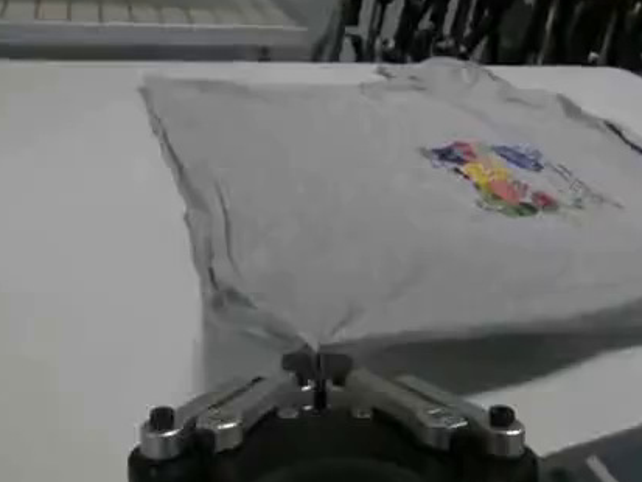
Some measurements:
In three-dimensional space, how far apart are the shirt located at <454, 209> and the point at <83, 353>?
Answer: 33.4 centimeters
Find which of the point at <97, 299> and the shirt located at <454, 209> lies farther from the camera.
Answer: the shirt located at <454, 209>
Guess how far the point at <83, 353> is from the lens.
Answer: 28.9 centimeters
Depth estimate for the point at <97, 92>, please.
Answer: 56.1 centimeters
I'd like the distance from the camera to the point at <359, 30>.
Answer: 140.5 centimeters
